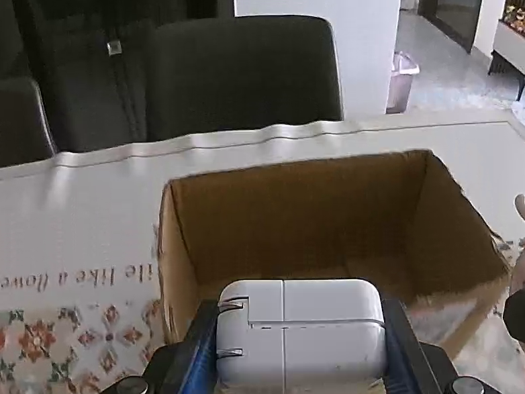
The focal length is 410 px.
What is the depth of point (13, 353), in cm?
35.5
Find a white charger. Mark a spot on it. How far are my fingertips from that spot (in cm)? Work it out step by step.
Where the fingertips would meet: pixel (298, 313), depth ≈ 13.1 cm
White charger: pixel (297, 341), depth ≈ 9.9 cm
Forward = object depth - fingertip depth = 9.9 - 13.1 = -3.2 cm
Right of the fingertips ≈ 0.0 cm
Down from the fingertips ≈ -0.1 cm
Total distance = √(forward² + right² + down²) = √((-3.2)² + 0.0² + (-0.1)²) = 3.2 cm
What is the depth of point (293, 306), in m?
0.104
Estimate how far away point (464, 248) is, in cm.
31.5
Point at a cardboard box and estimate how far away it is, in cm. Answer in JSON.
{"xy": [391, 220], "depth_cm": 40.2}
